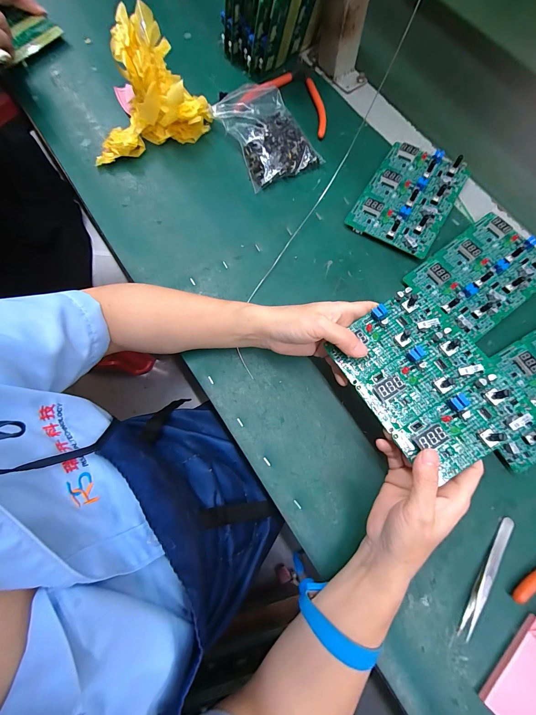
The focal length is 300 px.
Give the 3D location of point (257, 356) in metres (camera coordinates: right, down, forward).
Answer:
(-0.012, -0.001, 0.344)

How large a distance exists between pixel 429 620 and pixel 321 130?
580mm

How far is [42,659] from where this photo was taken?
0.142 metres

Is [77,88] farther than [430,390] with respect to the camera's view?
Yes

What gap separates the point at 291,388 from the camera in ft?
1.099

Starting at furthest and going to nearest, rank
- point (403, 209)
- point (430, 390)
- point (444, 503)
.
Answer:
1. point (403, 209)
2. point (430, 390)
3. point (444, 503)

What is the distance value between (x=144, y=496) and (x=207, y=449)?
0.241m

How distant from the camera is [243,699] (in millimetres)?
253

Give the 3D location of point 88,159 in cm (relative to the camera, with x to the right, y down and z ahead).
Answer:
(-25.3, -28.0, 42.1)

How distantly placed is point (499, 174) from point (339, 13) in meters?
0.295

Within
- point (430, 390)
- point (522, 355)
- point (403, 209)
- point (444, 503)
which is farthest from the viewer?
point (403, 209)

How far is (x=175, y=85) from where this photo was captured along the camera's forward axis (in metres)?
0.362

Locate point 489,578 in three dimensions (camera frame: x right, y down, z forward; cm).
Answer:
(20.5, 20.4, 27.6)

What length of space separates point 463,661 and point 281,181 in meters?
0.549

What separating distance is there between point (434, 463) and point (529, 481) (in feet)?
0.543

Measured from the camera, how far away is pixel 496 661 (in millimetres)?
266

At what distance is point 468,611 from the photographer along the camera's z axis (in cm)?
27.8

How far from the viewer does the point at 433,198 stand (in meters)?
0.370

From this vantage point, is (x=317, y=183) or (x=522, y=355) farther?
(x=317, y=183)

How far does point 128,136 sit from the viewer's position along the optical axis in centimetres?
39.8

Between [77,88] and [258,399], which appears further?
[77,88]

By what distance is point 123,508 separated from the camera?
0.778ft

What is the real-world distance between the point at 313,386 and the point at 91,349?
231 millimetres
